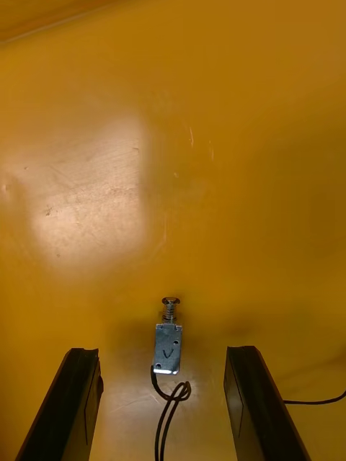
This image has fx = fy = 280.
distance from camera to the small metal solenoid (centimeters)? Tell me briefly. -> It's about 11.0 cm away.
